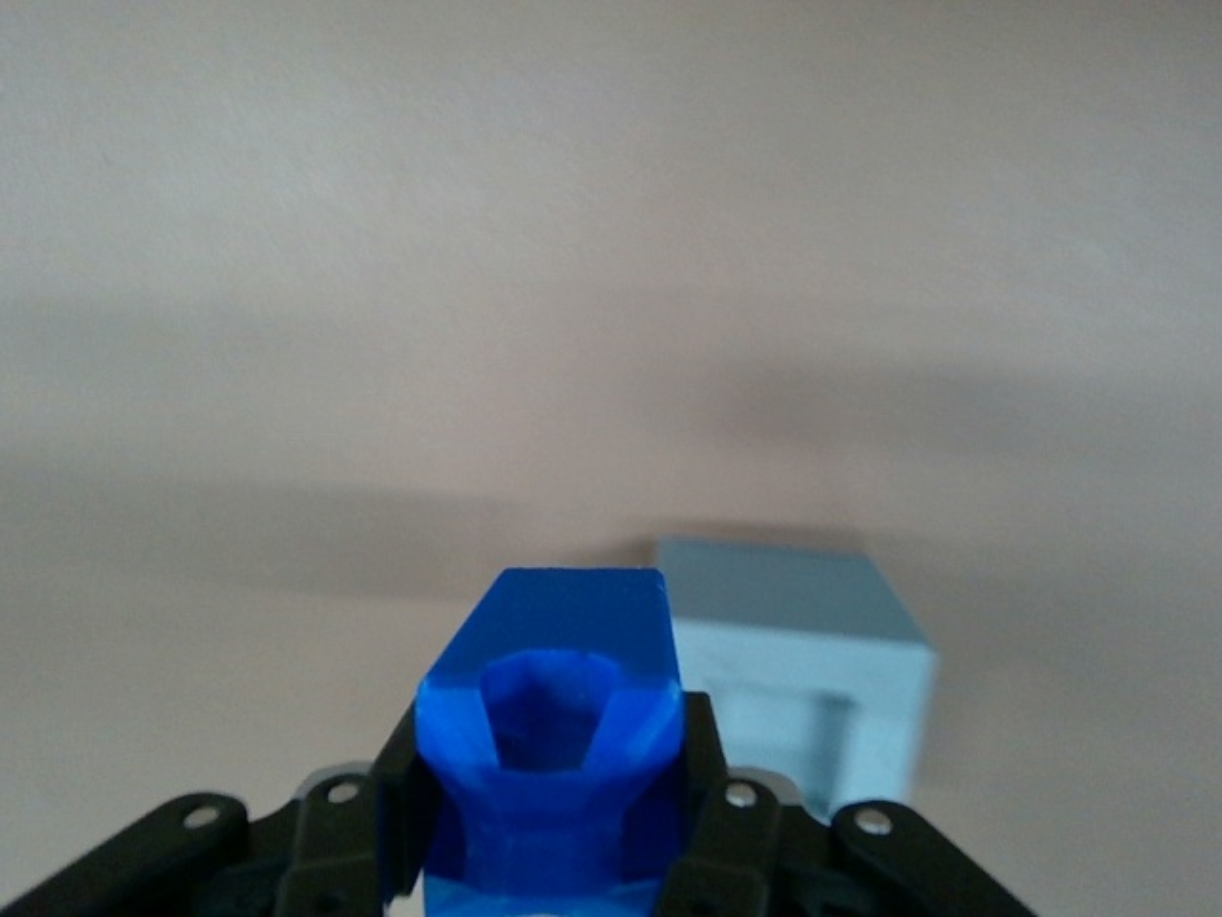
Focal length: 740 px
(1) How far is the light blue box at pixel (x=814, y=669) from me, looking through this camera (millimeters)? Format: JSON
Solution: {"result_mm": 235}
